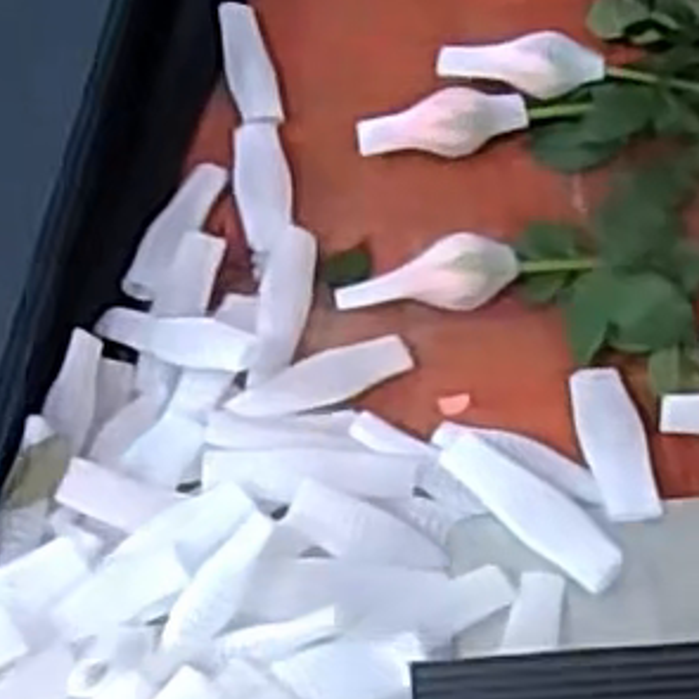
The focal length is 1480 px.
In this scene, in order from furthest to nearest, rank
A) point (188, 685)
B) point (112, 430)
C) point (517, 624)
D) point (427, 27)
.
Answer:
point (427, 27) → point (112, 430) → point (517, 624) → point (188, 685)

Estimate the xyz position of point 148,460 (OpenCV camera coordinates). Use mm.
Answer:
(-86, 47, 631)

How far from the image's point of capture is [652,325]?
0.651m

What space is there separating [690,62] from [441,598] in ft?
1.068

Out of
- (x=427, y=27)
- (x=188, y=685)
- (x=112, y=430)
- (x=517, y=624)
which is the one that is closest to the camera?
(x=188, y=685)

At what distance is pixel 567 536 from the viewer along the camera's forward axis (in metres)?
0.598

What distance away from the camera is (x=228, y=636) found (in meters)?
0.561

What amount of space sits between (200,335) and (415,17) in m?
0.263

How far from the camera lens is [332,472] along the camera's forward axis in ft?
2.031

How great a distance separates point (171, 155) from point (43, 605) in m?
0.291

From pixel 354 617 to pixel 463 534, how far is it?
2.65 inches

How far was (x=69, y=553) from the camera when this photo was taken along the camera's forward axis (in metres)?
0.574

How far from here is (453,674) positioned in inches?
14.74

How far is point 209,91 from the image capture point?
80.7 centimetres

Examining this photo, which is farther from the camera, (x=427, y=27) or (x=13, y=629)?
(x=427, y=27)

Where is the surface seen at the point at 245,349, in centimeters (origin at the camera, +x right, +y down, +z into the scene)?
(-4.8, 0.0, 67.8)

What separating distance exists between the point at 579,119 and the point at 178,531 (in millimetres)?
313

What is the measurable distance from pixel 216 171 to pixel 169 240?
58 millimetres

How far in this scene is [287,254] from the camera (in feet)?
2.327

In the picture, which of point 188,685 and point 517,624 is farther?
point 517,624

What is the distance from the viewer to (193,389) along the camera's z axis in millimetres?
664

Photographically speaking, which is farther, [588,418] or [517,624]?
[588,418]

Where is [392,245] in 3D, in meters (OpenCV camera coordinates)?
(0.021, -0.052, 0.733)
